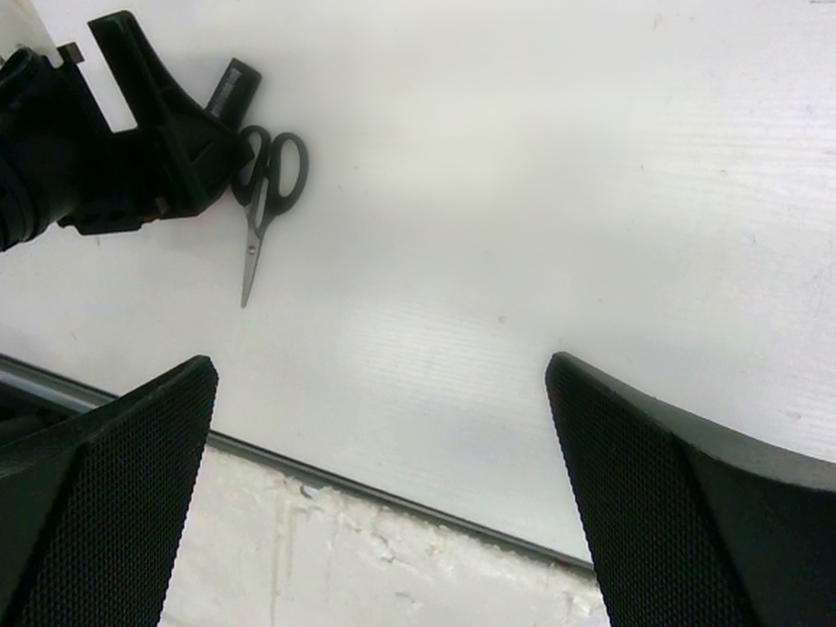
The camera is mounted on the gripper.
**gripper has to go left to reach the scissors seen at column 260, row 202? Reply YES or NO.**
YES.

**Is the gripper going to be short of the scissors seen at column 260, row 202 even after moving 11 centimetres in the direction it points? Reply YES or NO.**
YES.

